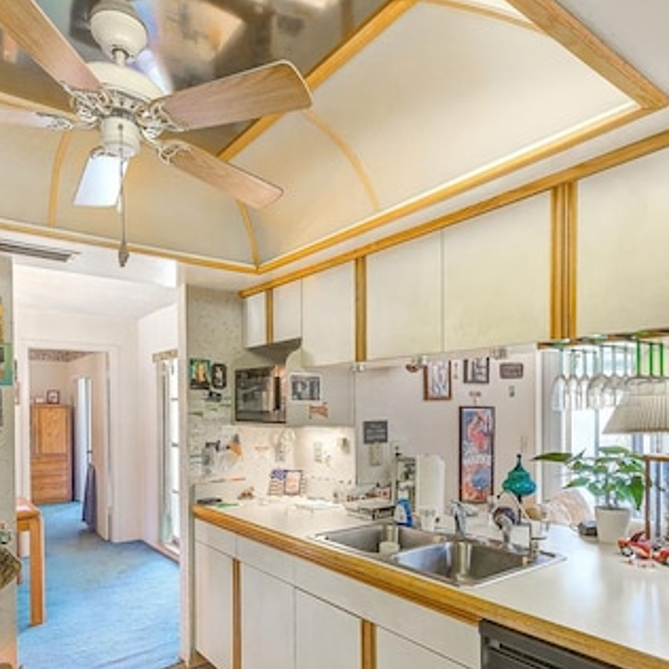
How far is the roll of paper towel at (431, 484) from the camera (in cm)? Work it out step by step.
Edge pixels: (429, 455), (429, 513)
True span ~ 26.9 cm
Apparent span = 513 - 455 = 58 px
Focal length ~ 540 px
Depth = focal length * true span / apparent span = 540 * 26.9 / 58 = 250.4 cm
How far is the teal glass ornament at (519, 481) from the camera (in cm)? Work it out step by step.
Edge pixels: (522, 457), (503, 493)
True span ~ 17.2 cm
Apparent span = sqrt((522 - 503)**2 + (493 - 457)**2) = 41 px
Depth = focal length * true span / apparent span = 540 * 17.2 / 41 = 226.5 cm
